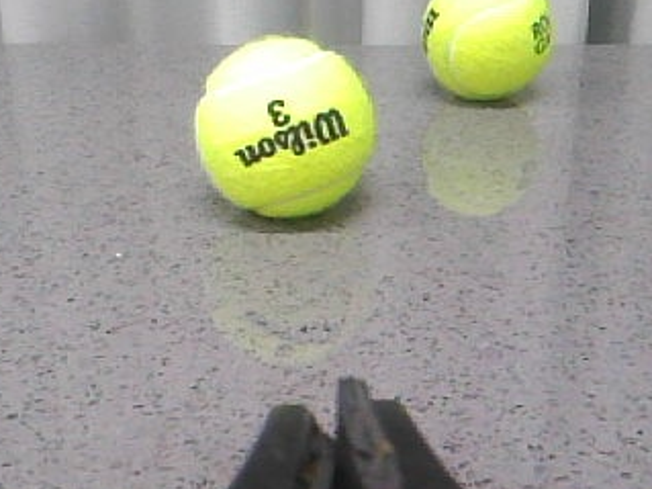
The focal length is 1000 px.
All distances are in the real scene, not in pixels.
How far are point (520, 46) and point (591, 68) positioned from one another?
0.126 m

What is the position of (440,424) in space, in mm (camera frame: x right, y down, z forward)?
(30, 47, 261)

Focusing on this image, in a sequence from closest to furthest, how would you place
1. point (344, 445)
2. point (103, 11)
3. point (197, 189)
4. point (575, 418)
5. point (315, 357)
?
point (344, 445)
point (575, 418)
point (315, 357)
point (197, 189)
point (103, 11)

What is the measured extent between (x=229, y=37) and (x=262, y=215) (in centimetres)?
27.9

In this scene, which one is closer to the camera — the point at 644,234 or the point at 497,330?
the point at 497,330

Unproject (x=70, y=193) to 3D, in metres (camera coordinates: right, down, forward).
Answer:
(-0.103, -0.021, 0.408)

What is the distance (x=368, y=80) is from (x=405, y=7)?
87 millimetres

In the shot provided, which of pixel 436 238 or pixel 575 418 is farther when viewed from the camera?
pixel 436 238

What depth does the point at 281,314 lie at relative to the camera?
0.315 metres

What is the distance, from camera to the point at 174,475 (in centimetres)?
24.2

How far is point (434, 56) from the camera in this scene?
509mm

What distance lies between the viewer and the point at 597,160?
44.2cm

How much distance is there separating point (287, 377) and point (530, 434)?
0.224 ft

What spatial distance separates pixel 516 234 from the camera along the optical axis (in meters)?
0.371

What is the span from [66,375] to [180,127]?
22.0cm

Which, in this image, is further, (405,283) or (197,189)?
(197,189)

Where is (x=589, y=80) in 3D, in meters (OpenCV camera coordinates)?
(0.149, -0.092, 0.569)

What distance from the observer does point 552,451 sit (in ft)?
0.823

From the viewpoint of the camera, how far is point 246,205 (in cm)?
36.9

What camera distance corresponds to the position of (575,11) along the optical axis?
62.7cm

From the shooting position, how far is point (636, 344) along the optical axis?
0.979 ft

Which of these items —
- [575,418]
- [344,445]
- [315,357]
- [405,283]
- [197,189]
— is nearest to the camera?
[344,445]

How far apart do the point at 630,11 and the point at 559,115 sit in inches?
7.11
